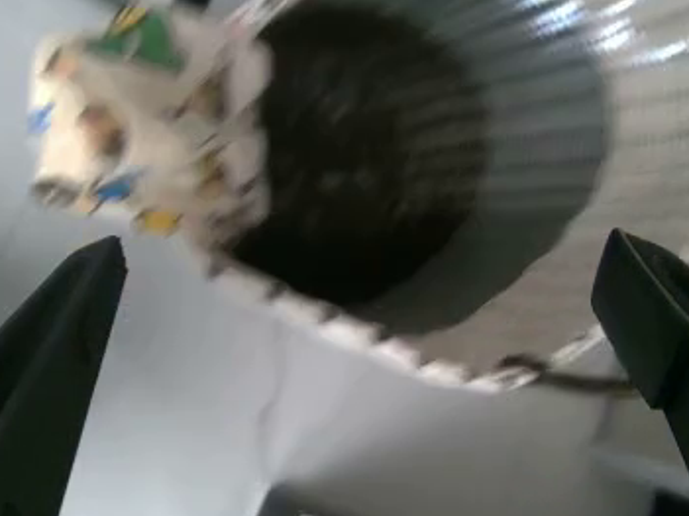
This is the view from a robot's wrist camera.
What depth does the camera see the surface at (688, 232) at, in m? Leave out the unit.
0.514
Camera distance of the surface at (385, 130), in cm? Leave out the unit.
86.9
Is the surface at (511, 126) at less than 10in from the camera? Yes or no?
no
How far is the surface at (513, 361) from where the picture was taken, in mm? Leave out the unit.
424
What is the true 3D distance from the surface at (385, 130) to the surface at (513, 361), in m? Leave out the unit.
0.510
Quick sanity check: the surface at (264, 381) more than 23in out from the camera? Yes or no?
yes
